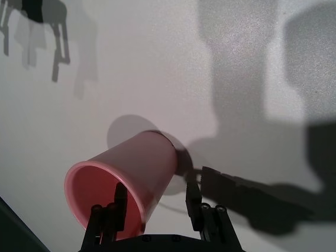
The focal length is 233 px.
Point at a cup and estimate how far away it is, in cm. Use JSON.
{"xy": [135, 170], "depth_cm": 15.1}
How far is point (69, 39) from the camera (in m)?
0.229
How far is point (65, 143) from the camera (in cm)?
28.3
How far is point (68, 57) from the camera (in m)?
0.237
